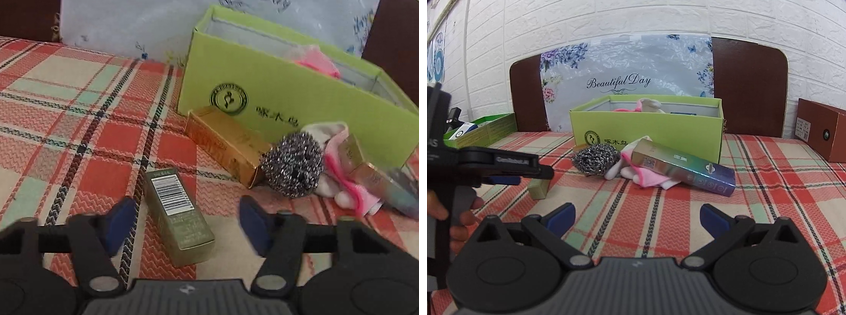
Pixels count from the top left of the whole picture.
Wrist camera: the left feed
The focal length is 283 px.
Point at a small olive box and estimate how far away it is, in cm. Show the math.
Position in the image: (178, 216)
Edge pixels: (155, 225), (197, 206)
Size in pixels = sqrt((197 - 155)^2 + (225 - 206)^2) = 46 px
True size: about 2.8 cm
Depth = focal length * true size / size in pixels = 283 * 2.8 / 46 = 17.2 cm
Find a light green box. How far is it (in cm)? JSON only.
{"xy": [286, 102], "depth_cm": 25.5}
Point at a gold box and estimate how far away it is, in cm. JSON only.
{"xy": [229, 146], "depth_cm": 22.4}
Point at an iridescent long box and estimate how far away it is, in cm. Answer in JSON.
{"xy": [388, 182], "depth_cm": 20.5}
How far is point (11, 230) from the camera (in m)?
0.078
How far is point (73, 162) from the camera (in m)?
0.199
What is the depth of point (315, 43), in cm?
36.1
